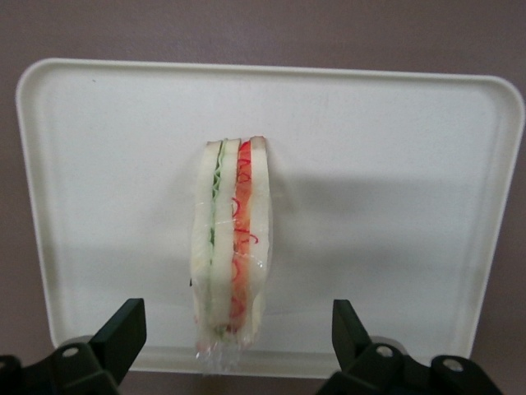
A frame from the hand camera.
Find the true width of the triangular white-bread sandwich. I need it in m.
=> 0.050
I'd like the distance from the camera to the triangular white-bread sandwich. I need it in m.
=> 0.197
Range to the flat cream-beige tray? I need it in m.
=> 0.254
